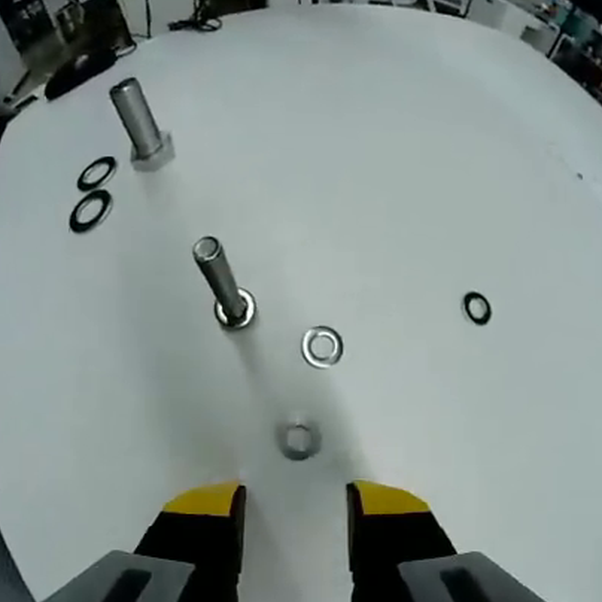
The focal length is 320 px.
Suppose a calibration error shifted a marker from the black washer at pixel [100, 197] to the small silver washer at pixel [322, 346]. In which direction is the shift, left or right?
right

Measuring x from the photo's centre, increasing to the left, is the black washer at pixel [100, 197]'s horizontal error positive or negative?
positive

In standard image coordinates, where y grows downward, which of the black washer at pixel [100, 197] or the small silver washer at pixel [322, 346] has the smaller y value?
the black washer

